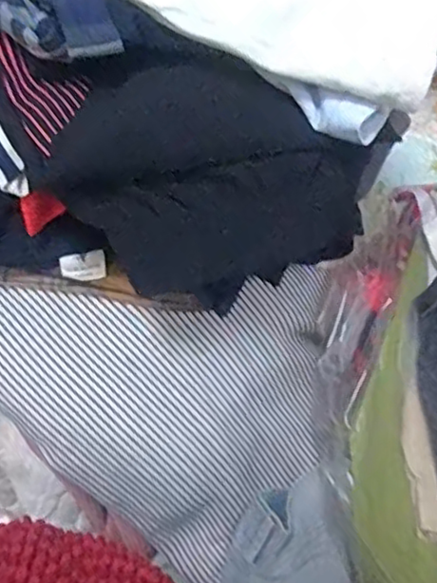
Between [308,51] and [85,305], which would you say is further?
[85,305]

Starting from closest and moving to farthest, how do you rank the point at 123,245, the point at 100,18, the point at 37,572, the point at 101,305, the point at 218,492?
the point at 37,572, the point at 100,18, the point at 123,245, the point at 101,305, the point at 218,492

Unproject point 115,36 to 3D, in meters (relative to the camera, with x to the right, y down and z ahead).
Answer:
(-0.049, -0.122, 0.300)

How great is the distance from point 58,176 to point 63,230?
90 mm

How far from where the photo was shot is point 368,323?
1.520ft

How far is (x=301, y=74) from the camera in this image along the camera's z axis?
30.8cm

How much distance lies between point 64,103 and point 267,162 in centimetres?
10.8

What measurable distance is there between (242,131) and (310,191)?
5.5cm

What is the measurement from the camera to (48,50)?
30.2 cm

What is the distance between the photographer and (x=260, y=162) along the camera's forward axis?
327 mm

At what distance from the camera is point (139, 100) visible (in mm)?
313

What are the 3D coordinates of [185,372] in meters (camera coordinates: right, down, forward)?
(-0.021, 0.050, 0.422)

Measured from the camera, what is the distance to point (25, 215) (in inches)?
14.20

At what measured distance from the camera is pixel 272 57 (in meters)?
0.306

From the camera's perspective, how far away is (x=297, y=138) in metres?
0.326

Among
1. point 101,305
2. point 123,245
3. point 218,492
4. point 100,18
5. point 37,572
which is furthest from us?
point 218,492

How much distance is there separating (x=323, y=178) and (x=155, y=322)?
5.26 inches

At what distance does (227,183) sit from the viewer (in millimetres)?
328

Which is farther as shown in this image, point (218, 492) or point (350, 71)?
point (218, 492)

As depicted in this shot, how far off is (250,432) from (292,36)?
10.22 inches

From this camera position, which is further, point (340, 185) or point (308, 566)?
point (308, 566)

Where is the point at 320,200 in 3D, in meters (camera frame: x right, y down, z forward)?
(0.056, -0.051, 0.363)

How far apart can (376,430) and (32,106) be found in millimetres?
282
